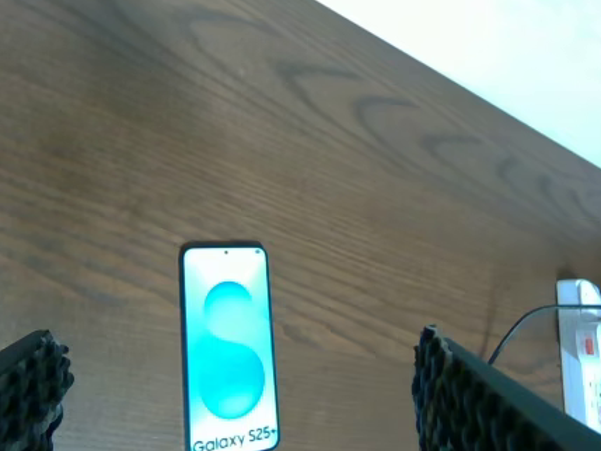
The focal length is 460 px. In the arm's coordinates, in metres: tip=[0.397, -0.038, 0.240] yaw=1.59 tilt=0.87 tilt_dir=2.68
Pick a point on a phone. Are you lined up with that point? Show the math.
Phone: at (223, 268)
Where the gripper would land if lowered straight down: (64, 342)
Error right in the picture ≈ 0.110 m
Error up in the picture ≈ 0.057 m
Picture right, in the arm's axes = (cos(yaw), sin(yaw)) = (cos(1.59), sin(1.59)) = (-0.019, 1.000)
Picture up, in the arm's axes = (-sin(yaw), cos(yaw)) = (-1.000, -0.019)
Move = error right × picture right + error up × picture up = 0.110 × (-0.019, 1.000) + 0.057 × (-1.000, -0.019) = (-0.059, 0.109) m
Goal = tip + move = (0.397, -0.038) + (-0.059, 0.109) = (0.338, 0.071) m
Length of the move = √((-0.059)² + 0.109²) = 0.124 m
Lined up (within 0.02 m)? 0.124 ≥ 0.02, so no
